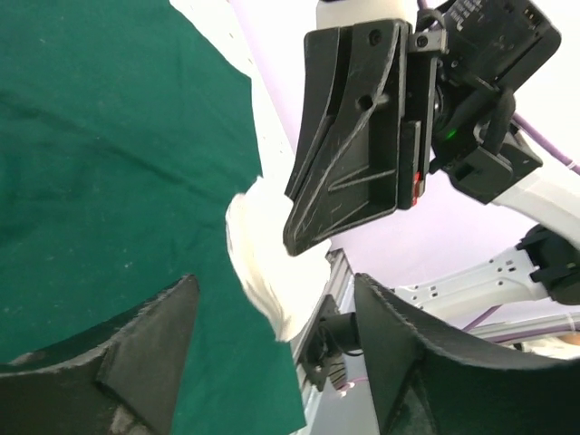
Need depth of the point at <240, 169> from the camera. (in cm) Return JSON.
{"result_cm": 55.0}
Need depth of the point at <476, 209> from the camera. (in cm) Return JSON.
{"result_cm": 76.6}
Need depth of the point at <357, 395> from the camera. (in cm) Return JSON.
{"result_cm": 67.6}
Need depth of the point at <403, 293> from the camera. (in cm) Return JSON.
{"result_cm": 53.0}
Need depth of the point at <67, 39> from the camera. (in cm) Return JSON.
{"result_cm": 32.7}
Need depth of the point at <105, 257> from the camera. (in cm) Return JSON.
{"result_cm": 29.3}
please estimate depth for the point at <41, 15>
(in cm) Return JSON.
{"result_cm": 31.0}
Between the point at <476, 209> and the point at <403, 293>, what's the distance? (in cm) Return JSON.
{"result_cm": 35.6}
